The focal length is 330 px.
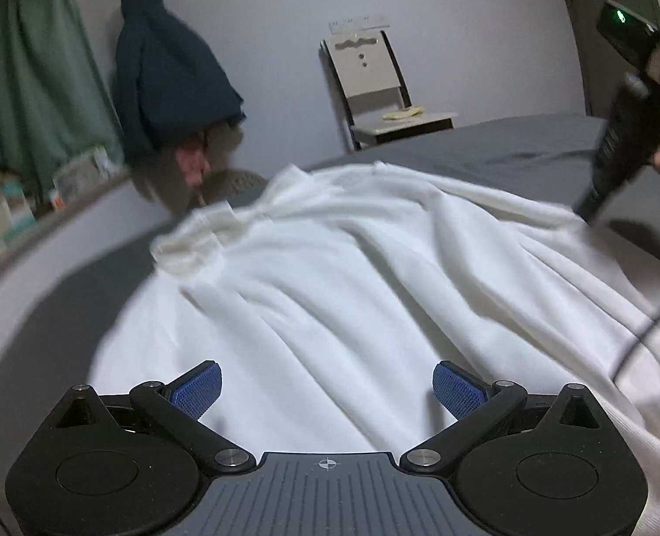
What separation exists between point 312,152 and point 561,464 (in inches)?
73.42

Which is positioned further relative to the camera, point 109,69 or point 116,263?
point 109,69

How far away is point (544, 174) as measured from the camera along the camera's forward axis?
38.9cm

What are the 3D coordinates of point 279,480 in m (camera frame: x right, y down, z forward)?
(-0.010, 0.041, 0.054)

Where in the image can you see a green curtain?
[35, 90]

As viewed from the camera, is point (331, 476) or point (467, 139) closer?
point (331, 476)

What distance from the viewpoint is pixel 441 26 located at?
1576mm

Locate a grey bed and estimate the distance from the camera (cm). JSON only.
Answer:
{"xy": [524, 152], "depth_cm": 47.1}

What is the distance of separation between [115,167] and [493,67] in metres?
2.263

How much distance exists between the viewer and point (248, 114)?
161.1cm

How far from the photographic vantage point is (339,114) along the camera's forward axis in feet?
5.622

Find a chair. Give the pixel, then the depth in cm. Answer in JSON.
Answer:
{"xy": [364, 75], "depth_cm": 160.6}

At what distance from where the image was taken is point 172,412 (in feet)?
0.248

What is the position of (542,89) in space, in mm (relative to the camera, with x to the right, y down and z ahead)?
(1594, -1362, 1831)

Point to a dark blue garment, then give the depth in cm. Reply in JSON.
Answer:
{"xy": [170, 69], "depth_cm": 106.5}

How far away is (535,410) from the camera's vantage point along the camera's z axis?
79 mm

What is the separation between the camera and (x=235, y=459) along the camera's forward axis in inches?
2.37

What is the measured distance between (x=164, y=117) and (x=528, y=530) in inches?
57.16

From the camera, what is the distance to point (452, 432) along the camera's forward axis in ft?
0.231

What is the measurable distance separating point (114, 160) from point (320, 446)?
1386 mm

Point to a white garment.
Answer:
(350, 287)
